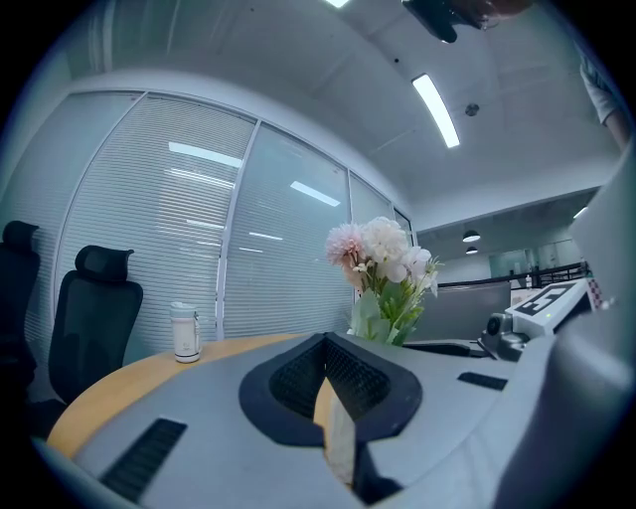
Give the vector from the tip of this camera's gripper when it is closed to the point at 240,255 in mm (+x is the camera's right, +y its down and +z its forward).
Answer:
(-472, -53, 710)

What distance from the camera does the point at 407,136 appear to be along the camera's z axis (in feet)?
6.63

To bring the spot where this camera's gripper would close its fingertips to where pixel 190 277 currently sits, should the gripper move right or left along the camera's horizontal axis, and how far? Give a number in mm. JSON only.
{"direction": "left", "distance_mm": 680}

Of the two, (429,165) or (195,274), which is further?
(429,165)

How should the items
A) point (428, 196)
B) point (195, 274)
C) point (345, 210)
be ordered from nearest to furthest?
point (195, 274), point (345, 210), point (428, 196)

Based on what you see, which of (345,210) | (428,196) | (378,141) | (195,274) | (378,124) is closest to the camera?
(195,274)

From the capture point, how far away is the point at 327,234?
4.169ft

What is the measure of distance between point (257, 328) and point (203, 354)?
43.4cm

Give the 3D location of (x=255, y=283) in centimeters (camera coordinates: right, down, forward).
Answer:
(-38.5, 16.8, 84.9)

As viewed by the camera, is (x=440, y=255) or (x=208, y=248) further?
(x=440, y=255)

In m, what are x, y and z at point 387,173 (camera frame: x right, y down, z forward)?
(1.246, -1.540, 2.453)

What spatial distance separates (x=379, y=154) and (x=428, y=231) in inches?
72.08

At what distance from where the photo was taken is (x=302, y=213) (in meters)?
1.15

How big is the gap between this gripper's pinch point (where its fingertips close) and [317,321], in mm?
1050

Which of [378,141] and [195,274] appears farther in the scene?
[378,141]

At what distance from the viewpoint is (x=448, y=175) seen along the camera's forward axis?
237.0cm

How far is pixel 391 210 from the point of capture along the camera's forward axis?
2.21 metres

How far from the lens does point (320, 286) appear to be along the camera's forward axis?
1.14 m

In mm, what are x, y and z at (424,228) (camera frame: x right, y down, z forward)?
(2144, -570, 2685)

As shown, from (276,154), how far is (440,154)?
3.19 metres

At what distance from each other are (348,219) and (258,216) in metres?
0.89

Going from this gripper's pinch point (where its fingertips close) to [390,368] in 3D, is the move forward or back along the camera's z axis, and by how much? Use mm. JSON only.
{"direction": "back", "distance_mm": 48}

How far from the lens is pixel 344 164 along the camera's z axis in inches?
62.64

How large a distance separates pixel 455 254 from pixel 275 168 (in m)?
6.13

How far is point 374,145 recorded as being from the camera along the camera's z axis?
233.8 cm

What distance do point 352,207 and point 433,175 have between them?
2.74m

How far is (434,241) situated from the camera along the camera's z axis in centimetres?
438.6
